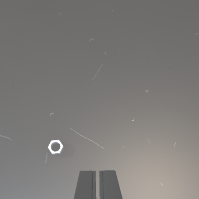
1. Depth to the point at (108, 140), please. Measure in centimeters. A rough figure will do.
22 cm
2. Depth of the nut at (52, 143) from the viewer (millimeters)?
212 mm
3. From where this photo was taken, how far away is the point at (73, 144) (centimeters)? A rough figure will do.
22 cm
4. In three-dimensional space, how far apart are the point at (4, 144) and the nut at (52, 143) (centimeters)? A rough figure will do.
4 cm
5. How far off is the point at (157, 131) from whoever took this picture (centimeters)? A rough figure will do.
22 cm
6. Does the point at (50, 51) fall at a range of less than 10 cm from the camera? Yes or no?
No
